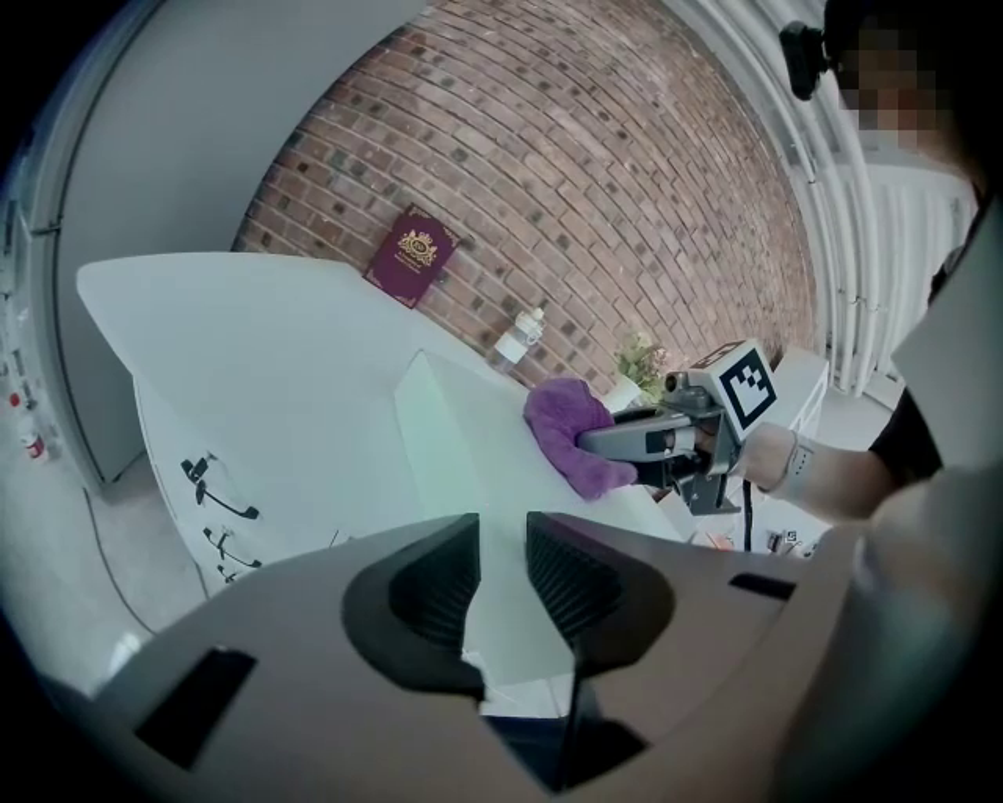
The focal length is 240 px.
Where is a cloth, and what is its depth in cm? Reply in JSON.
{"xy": [572, 432], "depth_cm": 21.5}
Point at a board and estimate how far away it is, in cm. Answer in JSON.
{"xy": [455, 455], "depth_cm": 13.9}
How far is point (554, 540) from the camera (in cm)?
8.5
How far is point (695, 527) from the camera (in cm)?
88.9
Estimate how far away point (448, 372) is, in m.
0.19
